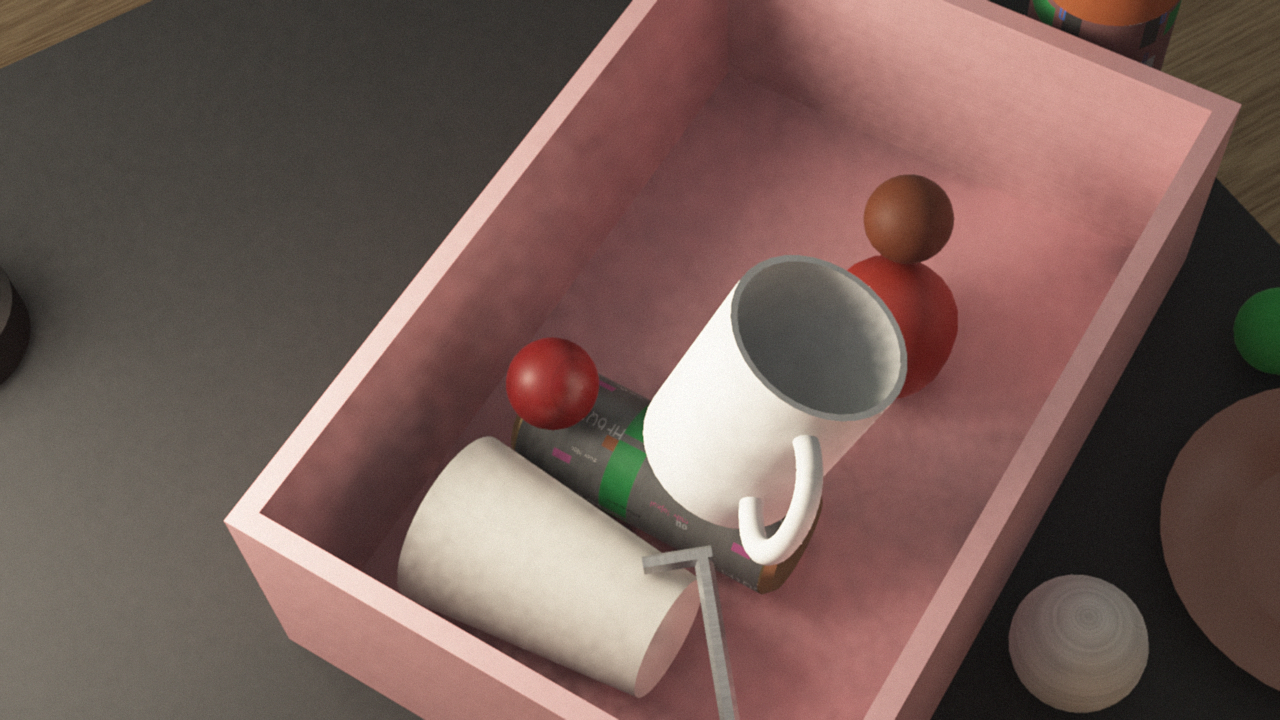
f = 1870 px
From where the picture was taken, the ball at column 552, row 383 is about 30.7 inches away.
From where the picture was taken, the mug at column 755, row 430 is about 28.0 inches away.
From where the picture was taken, the cup at column 544, row 571 is about 29.8 inches away.
From where the picture was taken, the spot at column 982, row 182 is about 36.6 inches away.
From where the picture was taken, the spot at column 754, row 465 is about 28.6 inches away.
From where the picture was taken, the spot at column 187, row 635 is about 32.7 inches away.
The camera depth at the spot at column 1219, row 188 is 36.4 inches.
The distance between the lens and the spot at column 71, row 698 is 32.2 inches.
